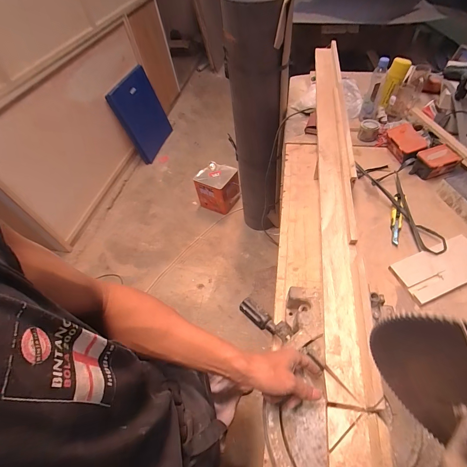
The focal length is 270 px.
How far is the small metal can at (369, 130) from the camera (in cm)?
107.0
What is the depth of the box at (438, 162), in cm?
91.5
